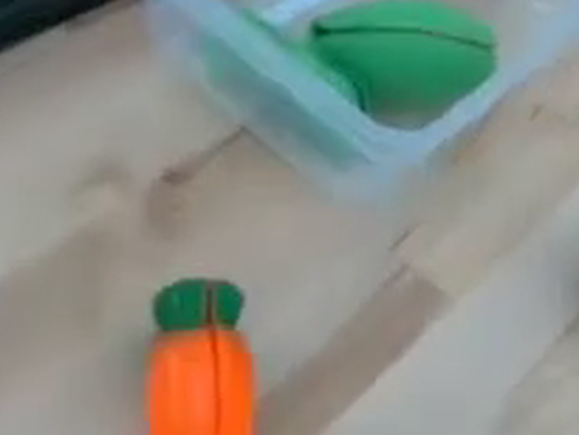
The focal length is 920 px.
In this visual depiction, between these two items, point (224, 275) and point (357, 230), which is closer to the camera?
point (224, 275)

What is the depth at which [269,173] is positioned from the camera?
43.0 centimetres

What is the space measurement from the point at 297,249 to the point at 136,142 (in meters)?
0.087

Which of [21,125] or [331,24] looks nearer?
[21,125]

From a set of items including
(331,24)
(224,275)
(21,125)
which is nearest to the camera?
(224,275)

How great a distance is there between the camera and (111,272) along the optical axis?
0.380 m

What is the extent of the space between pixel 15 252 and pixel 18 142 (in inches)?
2.24

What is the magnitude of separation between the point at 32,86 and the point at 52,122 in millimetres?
23

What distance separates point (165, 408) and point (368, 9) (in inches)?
8.89

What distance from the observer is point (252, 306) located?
0.384 meters

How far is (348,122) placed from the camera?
0.366m

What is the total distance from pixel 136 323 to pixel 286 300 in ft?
0.207

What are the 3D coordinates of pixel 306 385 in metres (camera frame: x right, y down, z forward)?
(0.007, 0.068, 0.366)

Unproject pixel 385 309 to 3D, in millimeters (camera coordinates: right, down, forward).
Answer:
(42, 40, 397)

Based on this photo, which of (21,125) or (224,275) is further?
(21,125)

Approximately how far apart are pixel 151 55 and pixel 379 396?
0.202m

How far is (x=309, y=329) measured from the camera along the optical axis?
1.254 ft

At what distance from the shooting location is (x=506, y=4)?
55.2 cm

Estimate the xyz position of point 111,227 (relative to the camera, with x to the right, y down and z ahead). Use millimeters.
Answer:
(-73, 5, 393)

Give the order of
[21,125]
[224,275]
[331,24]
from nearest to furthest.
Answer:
[224,275] < [21,125] < [331,24]

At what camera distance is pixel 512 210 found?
1.480ft

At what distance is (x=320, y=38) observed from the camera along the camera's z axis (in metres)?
0.450

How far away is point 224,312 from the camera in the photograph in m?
0.339
